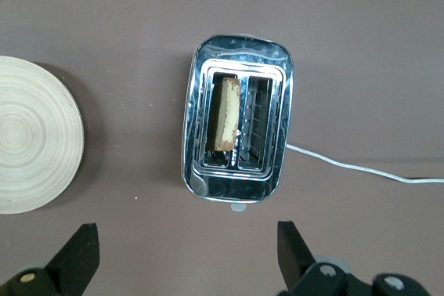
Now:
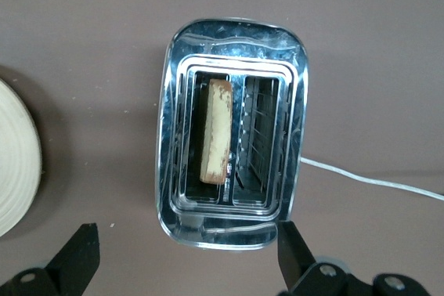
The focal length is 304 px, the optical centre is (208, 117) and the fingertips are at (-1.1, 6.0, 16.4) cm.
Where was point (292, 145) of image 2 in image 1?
[281, 126]
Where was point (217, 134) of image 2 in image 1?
[230, 113]
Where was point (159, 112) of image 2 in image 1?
[186, 100]
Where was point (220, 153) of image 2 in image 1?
[231, 127]
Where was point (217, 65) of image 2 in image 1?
[229, 67]
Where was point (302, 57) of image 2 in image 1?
[289, 63]
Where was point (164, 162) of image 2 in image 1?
[189, 136]
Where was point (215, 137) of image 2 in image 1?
[228, 115]
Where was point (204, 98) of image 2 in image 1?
[218, 92]
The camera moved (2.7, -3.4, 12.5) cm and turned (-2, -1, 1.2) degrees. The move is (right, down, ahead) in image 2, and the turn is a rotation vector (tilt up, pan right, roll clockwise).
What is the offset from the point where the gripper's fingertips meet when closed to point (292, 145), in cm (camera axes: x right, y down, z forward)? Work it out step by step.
In image 1: (281, 126)
Lens distortion: small
Without the rotation = (281, 126) rotated by (2, 1, -1.2) degrees = (287, 114)
Parallax in y = 114 - 145 = -31 px
Pixels from centre = 114 - 117 = -3 px
Depth = (focal length * move down - pixels from centre * move ahead) / parallax = (304 * (-3.4) - (-3) * 12.5) / (-31) = (-1033.6 - (-37.5)) / (-31) = -996.1 / (-31) = 32.1 cm
Right of the camera = (x - centre x) * depth / focal length = (292 - 208) * 32.1 / 304 = 8.9 cm
Down from the camera = (y - centre y) * depth / focal length = (145 - 117) * 32.1 / 304 = 3.0 cm
Offset = (right, down, depth) - fingertips = (8.9, 3.0, 32.1) - (-1.1, 6.0, 16.4) = (10.0, -3.0, 15.7) cm
Between the fingers? no
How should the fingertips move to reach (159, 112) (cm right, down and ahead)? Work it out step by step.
In image 1: (186, 100)
Lens distortion: small
Without the rotation = (186, 100) rotated by (2, 1, -1.2) degrees = (191, 90)
Parallax in x = 191 - 159 = 32 px
Pixels from centre = 191 - 208 = -17 px
Depth = (focal length * move right - pixels from centre * move ahead) / parallax = (304 * 2.7 - (-17) * 12.5) / 32 = (820.8 - (-212.5)) / 32 = 1033.3 / 32 = 32.3 cm
Right of the camera = (x - centre x) * depth / focal length = (159 - 208) * 32.3 / 304 = -5.2 cm
Down from the camera = (y - centre y) * depth / focal length = (112 - 117) * 32.3 / 304 = -0.5 cm
Offset = (right, down, depth) - fingertips = (-5.2, -0.5, 32.3) - (-1.1, 6.0, 16.4) = (-4.1, -6.5, 15.9) cm
Between the fingers? no
